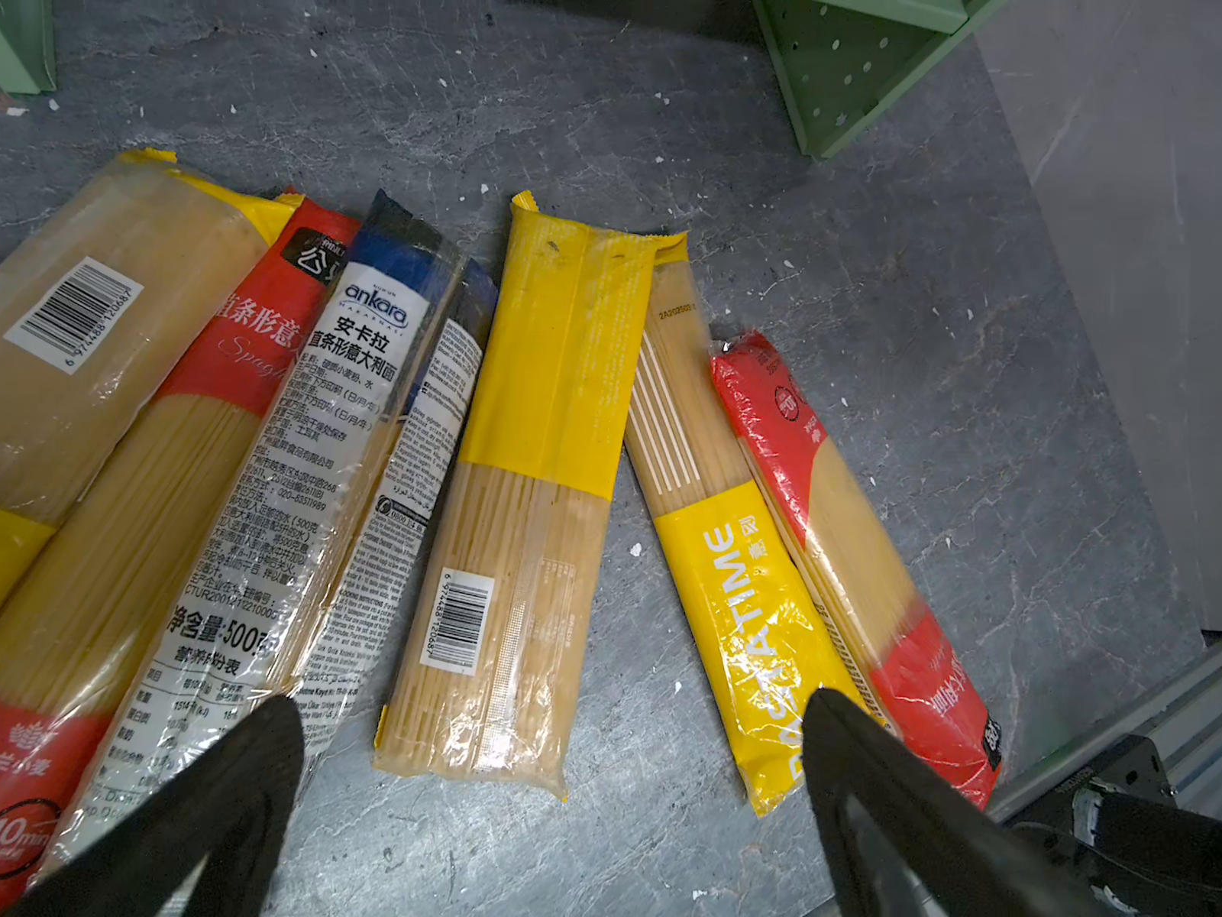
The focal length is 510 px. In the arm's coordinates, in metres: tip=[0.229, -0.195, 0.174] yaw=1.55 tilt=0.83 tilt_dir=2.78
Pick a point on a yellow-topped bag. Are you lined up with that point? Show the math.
Yellow-topped bag: pixel (481, 708)
Spot straight below the gripper: (439, 661)
Gap right in the image ≈ 0.018 m
Gap up in the image ≈ -0.019 m
Image right, in the arm's axes = (cos(yaw), sin(yaw)) = (cos(1.55), sin(1.55)) = (0.021, 1.000)
Image up, in the arm's axes = (-sin(yaw), cos(yaw)) = (-1.000, 0.021)
Move = gap right × image right + gap up × image up = 0.018 × (0.021, 1.000) + (-0.019) × (-1.000, 0.021) = (0.019, 0.018) m
New position = tip + move = (0.229, -0.195) + (0.019, 0.018) = (0.248, -0.177) m
Distance to move = √(0.019² + 0.018²) = 0.026 m
Lined up (within 0.02 m)? 0.026 ≥ 0.02, so no
